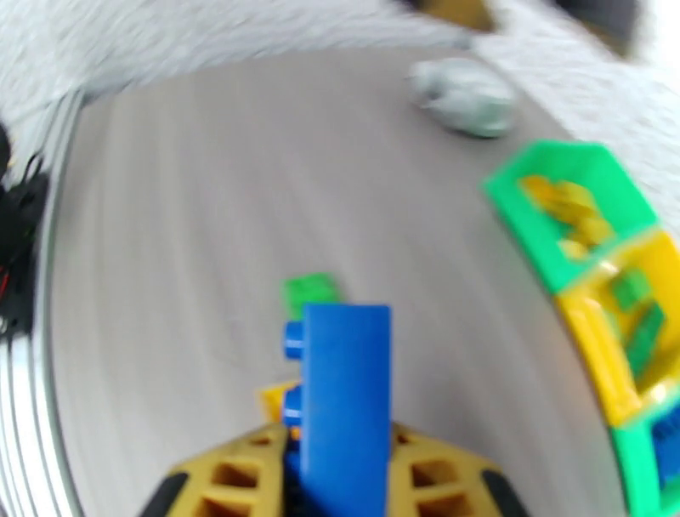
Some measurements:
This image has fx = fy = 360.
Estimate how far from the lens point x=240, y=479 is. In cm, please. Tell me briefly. Point x=240, y=479 is at a depth of 6.4 cm.
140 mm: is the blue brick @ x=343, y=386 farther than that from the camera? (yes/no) No
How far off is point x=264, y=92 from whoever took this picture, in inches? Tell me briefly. Looking through the camera, point x=264, y=92 is about 15.1 in away.
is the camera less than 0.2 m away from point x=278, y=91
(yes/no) No
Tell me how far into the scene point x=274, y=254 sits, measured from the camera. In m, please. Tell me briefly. In camera coordinates, point x=274, y=254 has a depth of 0.263 m.
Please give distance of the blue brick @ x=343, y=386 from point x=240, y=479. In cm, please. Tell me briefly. The distance from the blue brick @ x=343, y=386 to point x=240, y=479 is 3.2 cm.
